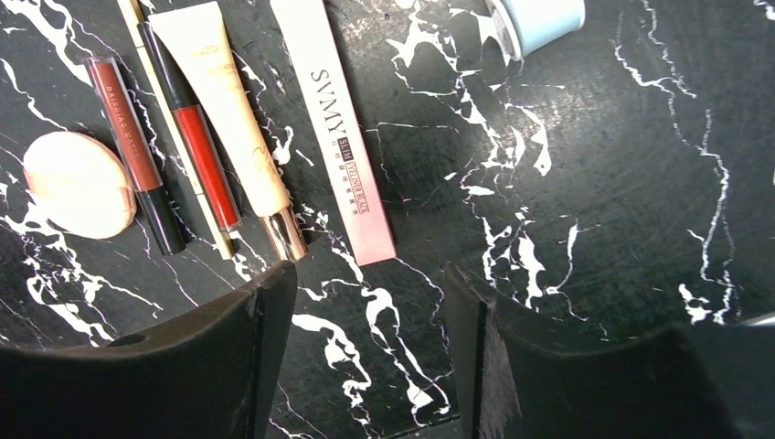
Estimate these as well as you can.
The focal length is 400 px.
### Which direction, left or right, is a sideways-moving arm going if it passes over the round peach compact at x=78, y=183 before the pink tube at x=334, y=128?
right

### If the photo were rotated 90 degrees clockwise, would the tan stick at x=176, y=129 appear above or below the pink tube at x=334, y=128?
above

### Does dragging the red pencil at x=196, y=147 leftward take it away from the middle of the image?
yes

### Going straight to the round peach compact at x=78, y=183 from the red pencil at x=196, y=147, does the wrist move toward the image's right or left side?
left

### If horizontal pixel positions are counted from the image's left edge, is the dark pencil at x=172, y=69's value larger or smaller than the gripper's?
smaller

